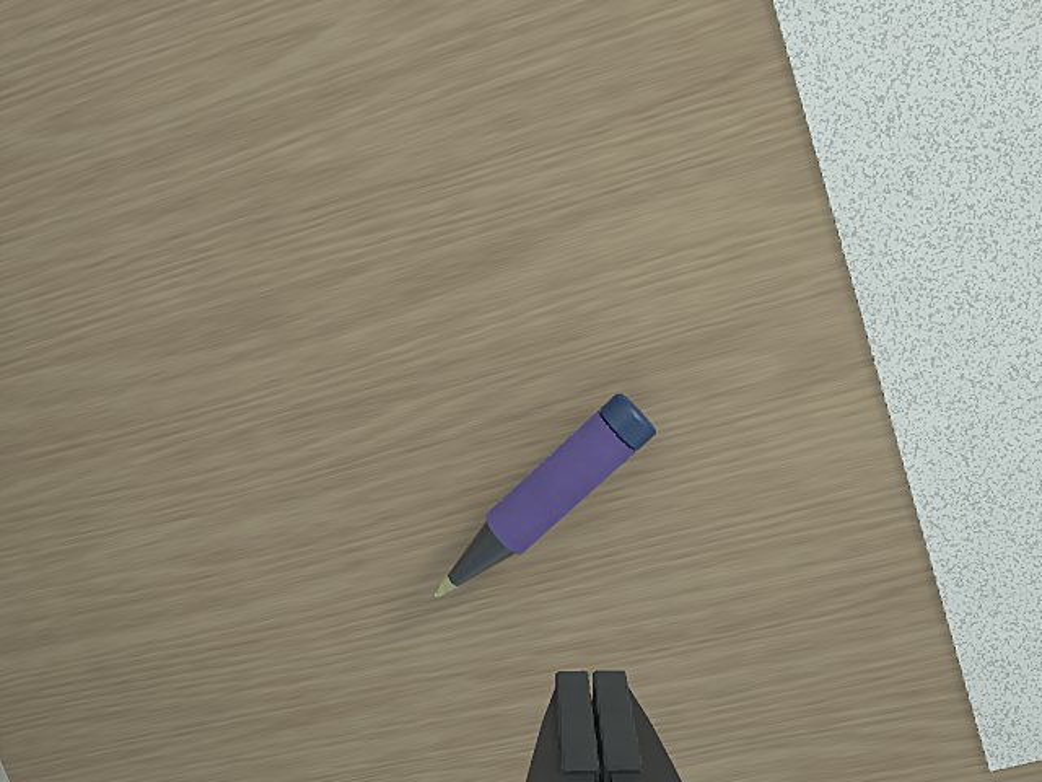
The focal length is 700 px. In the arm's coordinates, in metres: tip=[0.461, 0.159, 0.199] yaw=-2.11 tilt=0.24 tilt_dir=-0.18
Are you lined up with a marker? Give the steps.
Marker: at (554, 487)
Where the gripper would land: (587, 495)
Gap right in the picture ≈ -0.010 m
Gap up in the picture ≈ 0.006 m
Picture right, in the arm's axes = (cos(yaw), sin(yaw)) = (cos(-2.11), sin(-2.11)) = (-0.513, -0.858)
Picture up, in the arm's axes = (-sin(yaw), cos(yaw)) = (0.858, -0.513)
Move = gap right * picture right + gap up * picture up = -0.010 * (-0.513, -0.858) + 0.006 * (0.858, -0.513) = (0.010, 0.006) m
Goal = tip + move = (0.461, 0.159) + (0.010, 0.006) = (0.471, 0.165) m
Distance to move = sqrt(0.010^2 + 0.006^2) = 0.012 m
Lined up (within 0.02 m)? 0.012 < 0.02, so yes
